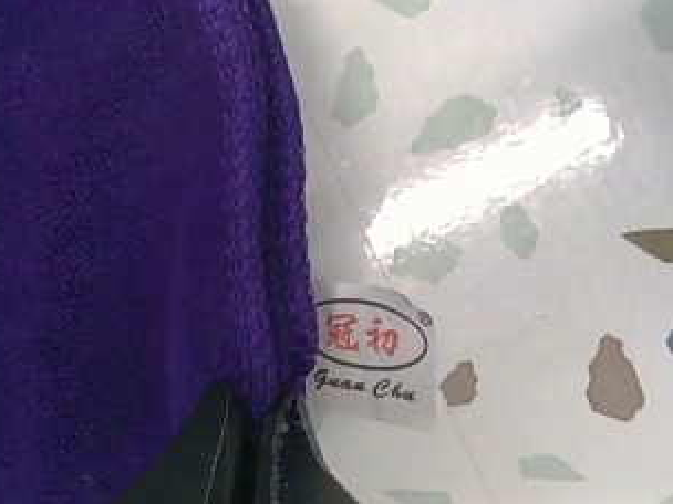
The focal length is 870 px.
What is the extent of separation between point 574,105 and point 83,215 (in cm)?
9.7

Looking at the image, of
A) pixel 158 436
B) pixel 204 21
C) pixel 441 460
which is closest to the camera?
pixel 204 21

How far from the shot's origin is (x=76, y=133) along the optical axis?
0.156 metres

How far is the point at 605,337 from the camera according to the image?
0.609ft

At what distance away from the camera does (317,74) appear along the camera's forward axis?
0.165m

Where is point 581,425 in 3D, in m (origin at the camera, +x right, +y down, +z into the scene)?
(0.054, 0.038, 0.191)

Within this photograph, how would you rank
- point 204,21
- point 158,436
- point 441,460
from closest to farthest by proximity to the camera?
point 204,21 → point 158,436 → point 441,460

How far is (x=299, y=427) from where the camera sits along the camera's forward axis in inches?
4.81

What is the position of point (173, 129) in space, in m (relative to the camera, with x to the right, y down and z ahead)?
(-0.029, -0.022, 0.154)

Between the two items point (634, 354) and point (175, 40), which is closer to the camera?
point (175, 40)

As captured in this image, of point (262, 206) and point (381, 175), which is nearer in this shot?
point (262, 206)

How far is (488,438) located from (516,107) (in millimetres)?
72

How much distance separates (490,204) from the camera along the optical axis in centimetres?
17.5

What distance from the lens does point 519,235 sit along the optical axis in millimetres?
178

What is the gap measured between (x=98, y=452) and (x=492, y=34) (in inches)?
4.42

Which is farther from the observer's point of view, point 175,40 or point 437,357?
point 437,357

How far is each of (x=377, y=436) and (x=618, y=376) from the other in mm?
54

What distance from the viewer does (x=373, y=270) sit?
0.177 m

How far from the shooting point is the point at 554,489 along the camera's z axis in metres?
0.195

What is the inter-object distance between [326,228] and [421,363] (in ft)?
0.118

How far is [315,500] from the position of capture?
0.309ft

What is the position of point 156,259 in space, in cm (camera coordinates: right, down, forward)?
(-3.4, 0.1, 16.0)

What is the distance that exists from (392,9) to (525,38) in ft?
0.086
